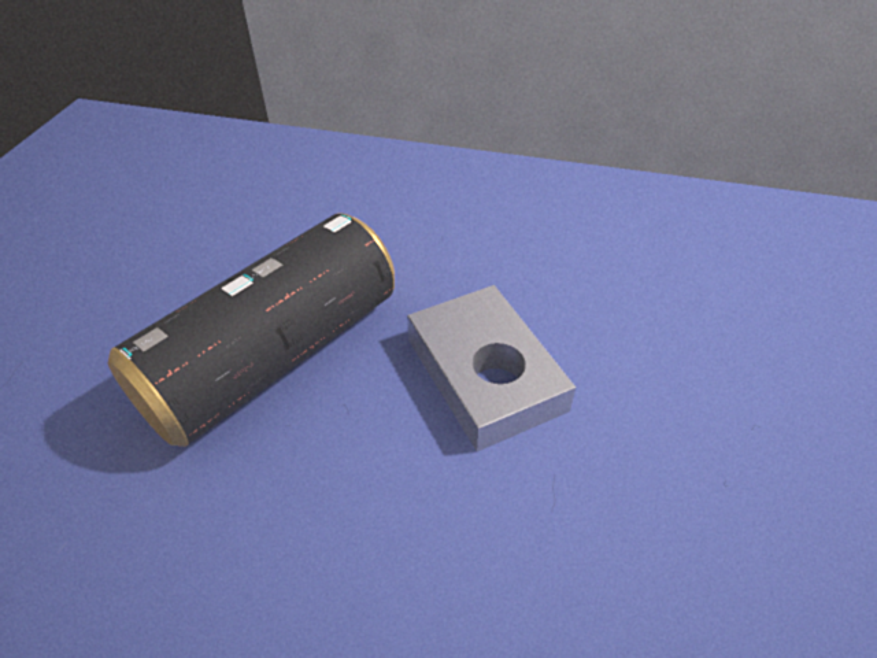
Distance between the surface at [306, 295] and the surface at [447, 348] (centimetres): 7.1 cm
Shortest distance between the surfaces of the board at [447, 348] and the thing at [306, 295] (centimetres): 1.8 cm
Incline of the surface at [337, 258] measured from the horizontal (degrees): 30 deg
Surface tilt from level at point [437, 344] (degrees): 1 deg
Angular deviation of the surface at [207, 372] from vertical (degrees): 37 deg
